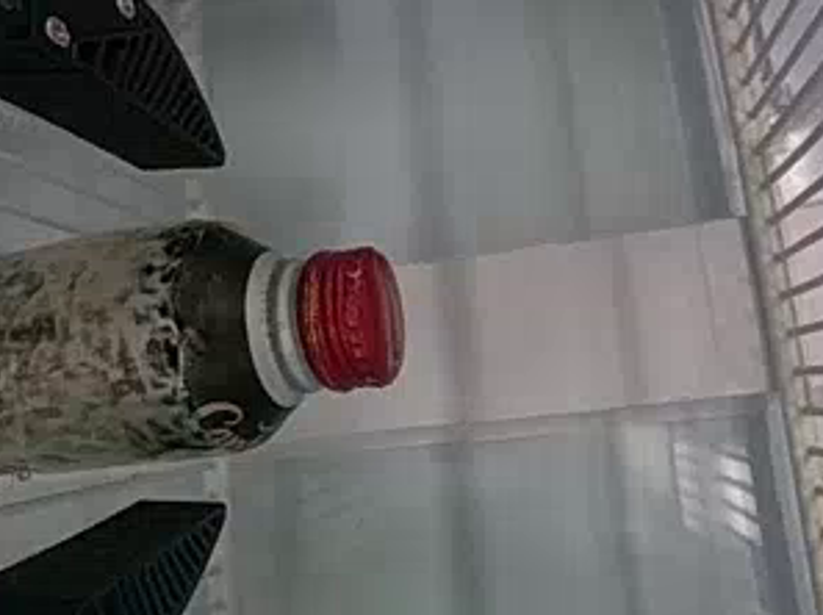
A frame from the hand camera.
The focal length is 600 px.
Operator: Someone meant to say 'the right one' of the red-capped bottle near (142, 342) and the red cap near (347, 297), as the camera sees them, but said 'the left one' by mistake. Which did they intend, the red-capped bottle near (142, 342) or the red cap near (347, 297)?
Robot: The red cap.
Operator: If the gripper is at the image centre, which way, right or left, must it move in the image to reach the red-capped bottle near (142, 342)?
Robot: Left.
